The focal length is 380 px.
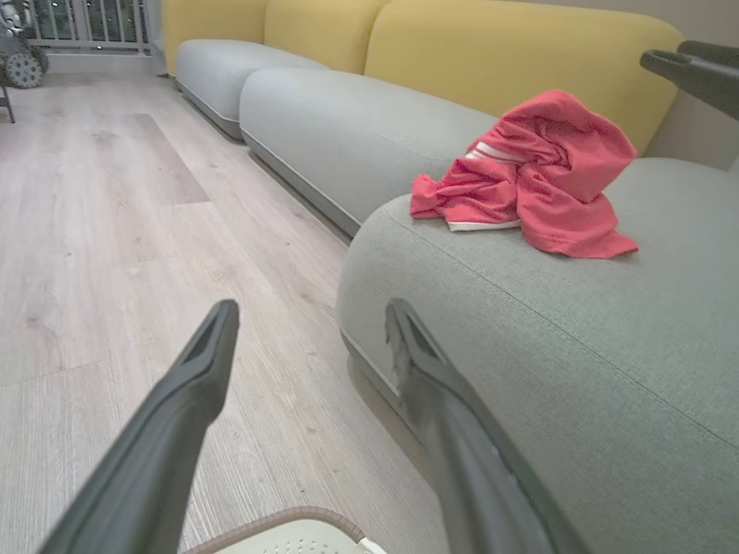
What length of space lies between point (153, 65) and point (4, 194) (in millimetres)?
2516

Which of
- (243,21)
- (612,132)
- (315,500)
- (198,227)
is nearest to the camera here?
(612,132)

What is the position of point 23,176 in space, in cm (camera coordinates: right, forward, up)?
(-119.7, 113.0, 34.8)

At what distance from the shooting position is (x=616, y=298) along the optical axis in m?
0.420

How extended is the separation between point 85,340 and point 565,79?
4.468 ft

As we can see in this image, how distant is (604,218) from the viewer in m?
0.479

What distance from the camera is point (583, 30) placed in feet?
3.481

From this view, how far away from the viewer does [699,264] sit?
49.5cm

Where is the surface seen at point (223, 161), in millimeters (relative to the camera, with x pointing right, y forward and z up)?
(-620, 1521, 492)

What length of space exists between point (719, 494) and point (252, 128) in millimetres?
1594

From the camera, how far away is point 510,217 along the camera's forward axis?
1.617 ft

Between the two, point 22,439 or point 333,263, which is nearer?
point 22,439

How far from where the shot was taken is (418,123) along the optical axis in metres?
0.976

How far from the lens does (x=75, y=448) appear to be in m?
0.505

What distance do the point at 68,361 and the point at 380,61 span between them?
1.691 meters

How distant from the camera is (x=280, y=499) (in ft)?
1.718

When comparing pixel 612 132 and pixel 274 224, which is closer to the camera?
pixel 612 132

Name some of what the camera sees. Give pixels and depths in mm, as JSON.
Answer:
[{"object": "seat", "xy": [601, 370], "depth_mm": 374}, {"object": "clothing", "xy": [540, 169], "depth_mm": 486}]
